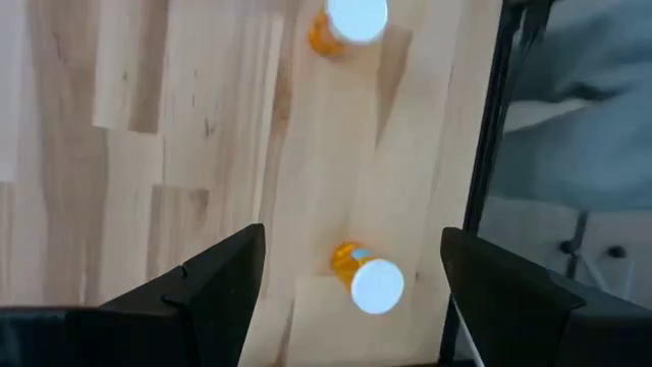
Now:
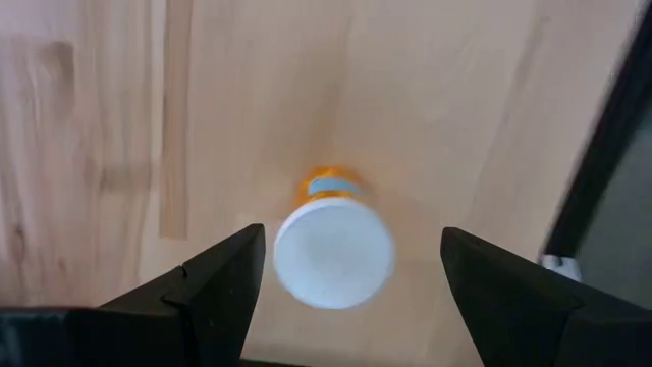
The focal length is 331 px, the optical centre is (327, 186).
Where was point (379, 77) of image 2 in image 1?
[371, 193]
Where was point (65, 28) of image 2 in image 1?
[207, 180]
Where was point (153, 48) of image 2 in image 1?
[256, 187]
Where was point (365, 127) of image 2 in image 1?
[366, 218]
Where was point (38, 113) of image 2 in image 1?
[181, 230]
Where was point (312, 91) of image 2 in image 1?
[339, 202]
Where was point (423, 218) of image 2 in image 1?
[397, 264]
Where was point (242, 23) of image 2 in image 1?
[304, 171]
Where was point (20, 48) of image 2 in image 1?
[178, 193]
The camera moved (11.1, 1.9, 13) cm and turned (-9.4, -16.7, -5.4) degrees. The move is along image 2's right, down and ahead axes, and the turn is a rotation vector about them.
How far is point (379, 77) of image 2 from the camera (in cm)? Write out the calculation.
In image 1: (371, 193)
Lens distortion: small
Corrected for the turn = (371, 193) rotated by (9.4, 16.7, 5.4) degrees = (479, 146)
Disparity in x = 479 - 379 = 100 px
Pixels from centre = 479 - 327 = 152 px
Depth = (focal length * move right - pixels from centre * move ahead) / disparity = (331 * 11.1 - 152 * 13) / 100 = (3674.1 - 1976) / 100 = 1698.1 / 100 = 17.0 cm
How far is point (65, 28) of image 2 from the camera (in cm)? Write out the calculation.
In image 1: (207, 180)
Lens distortion: small
Corrected for the turn = (207, 180) rotated by (9.4, 16.7, 5.4) degrees = (311, 120)
Disparity in x = 311 - 65 = 246 px
Pixels from centre = 311 - 327 = -16 px
Depth = (focal length * move right - pixels from centre * move ahead) / disparity = (331 * 11.1 - (-16) * 13) / 246 = (3674.1 - (-208)) / 246 = 3882.1 / 246 = 15.8 cm
